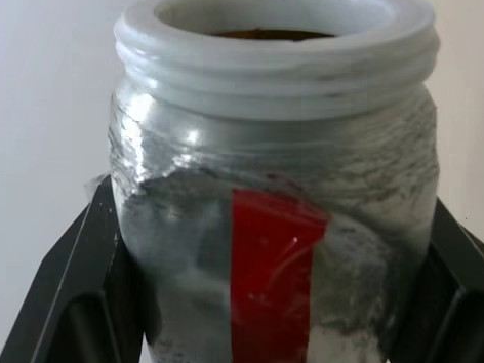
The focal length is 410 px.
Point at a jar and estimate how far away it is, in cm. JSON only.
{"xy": [304, 180], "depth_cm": 5.4}
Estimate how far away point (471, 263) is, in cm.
6.0
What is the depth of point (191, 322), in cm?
6.1
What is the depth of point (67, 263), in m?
0.061
